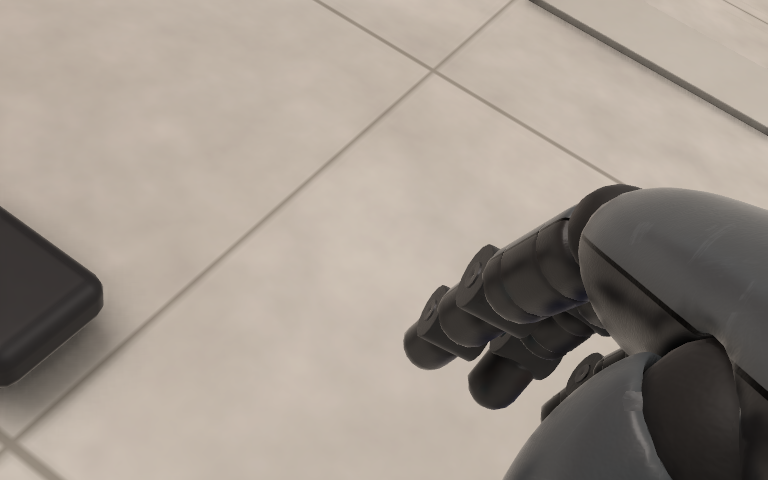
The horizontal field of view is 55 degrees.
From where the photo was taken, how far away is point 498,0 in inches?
33.54

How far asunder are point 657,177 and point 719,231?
658 mm

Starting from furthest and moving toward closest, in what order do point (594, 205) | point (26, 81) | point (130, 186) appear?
point (26, 81) > point (130, 186) > point (594, 205)

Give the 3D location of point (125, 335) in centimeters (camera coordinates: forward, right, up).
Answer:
(45.7, -16.1, -5.9)

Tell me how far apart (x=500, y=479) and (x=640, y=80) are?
0.533 meters

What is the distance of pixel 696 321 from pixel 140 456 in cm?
38.5

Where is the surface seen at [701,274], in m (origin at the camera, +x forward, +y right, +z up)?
(0.091, 0.039, -0.004)

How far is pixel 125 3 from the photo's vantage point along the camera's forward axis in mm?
666

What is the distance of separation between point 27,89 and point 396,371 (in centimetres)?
35.7

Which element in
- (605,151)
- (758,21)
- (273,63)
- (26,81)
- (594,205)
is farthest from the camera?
(758,21)

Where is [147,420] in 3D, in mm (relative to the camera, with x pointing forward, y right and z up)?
(426, -137, -105)

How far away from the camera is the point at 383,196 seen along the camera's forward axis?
595 millimetres

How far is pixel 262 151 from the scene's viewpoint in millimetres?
591

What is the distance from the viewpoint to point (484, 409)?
49.2 cm

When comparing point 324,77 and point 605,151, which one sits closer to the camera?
point 324,77

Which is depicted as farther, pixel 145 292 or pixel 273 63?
pixel 273 63

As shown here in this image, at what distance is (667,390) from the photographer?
8.2cm

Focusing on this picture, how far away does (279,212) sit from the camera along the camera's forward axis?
1.820 ft

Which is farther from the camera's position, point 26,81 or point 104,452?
point 26,81

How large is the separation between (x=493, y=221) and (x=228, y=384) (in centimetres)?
26.6

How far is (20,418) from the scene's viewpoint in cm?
40.8

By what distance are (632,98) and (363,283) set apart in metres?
0.427

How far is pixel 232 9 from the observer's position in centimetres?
70.3
